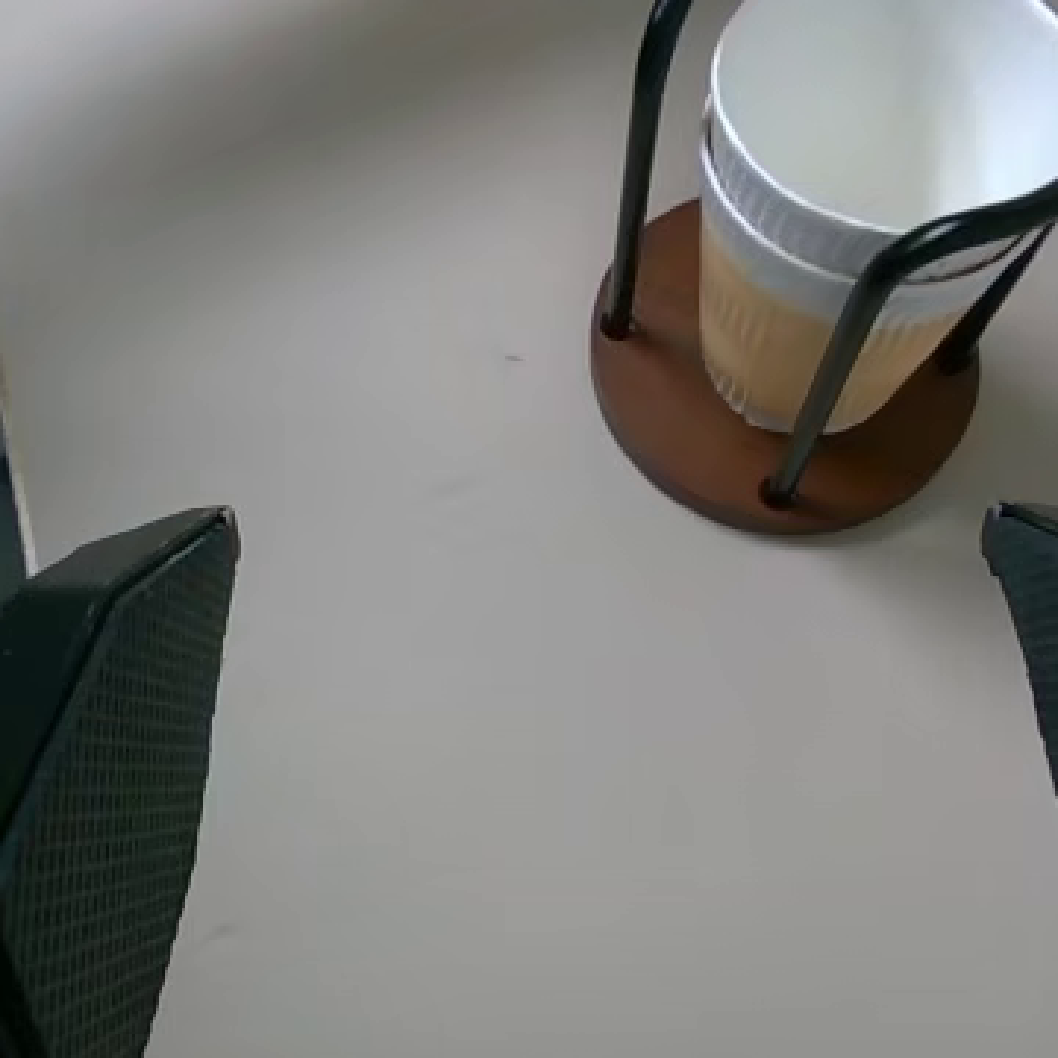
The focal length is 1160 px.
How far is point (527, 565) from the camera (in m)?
0.31
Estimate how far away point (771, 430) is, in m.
0.30
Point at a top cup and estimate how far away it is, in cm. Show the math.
Location: (900, 86)
Endpoints: (719, 173), (1051, 10)
Span in the image = √((1051 - 719)² + (173 - 10)²) = 370 px
Actual span ≈ 6.8 cm
Distance from the camera = focal length × actual span / span in the image = 1160 × 6.8 / 370 = 21.3 cm
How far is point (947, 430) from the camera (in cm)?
30.6
